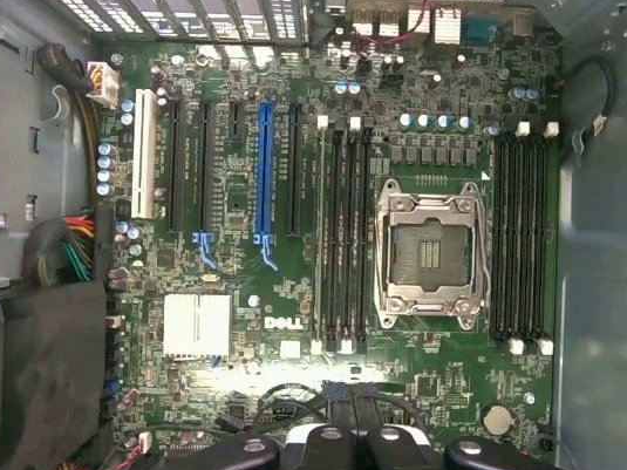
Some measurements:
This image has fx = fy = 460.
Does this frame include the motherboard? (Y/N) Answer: Y
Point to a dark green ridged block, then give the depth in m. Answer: Can't see any dark green ridged block
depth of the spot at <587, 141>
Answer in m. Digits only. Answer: 0.296
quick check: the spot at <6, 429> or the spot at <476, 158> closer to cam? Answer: spot at <6, 429>
